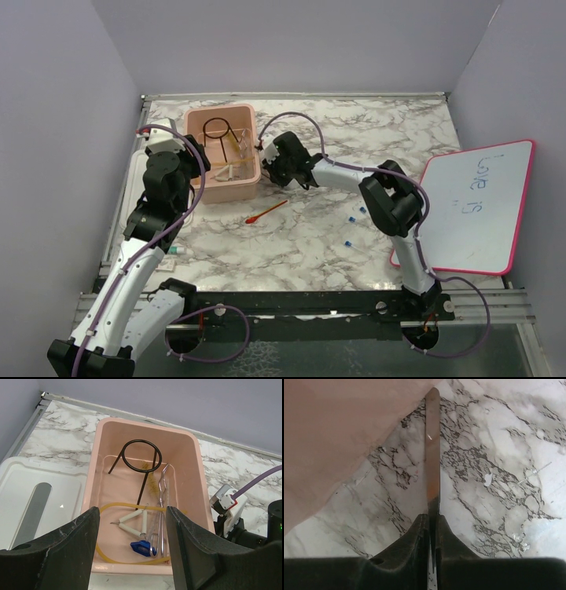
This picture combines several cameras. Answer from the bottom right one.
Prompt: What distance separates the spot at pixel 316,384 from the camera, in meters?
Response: About 0.149m.

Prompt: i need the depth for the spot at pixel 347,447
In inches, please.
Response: About 6.0in.

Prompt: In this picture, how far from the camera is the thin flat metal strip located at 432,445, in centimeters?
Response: About 15.0cm.

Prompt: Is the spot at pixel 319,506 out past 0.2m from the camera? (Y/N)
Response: N.

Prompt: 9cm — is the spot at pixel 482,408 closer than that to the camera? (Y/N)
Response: N.

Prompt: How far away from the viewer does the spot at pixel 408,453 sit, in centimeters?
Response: About 15.2cm.

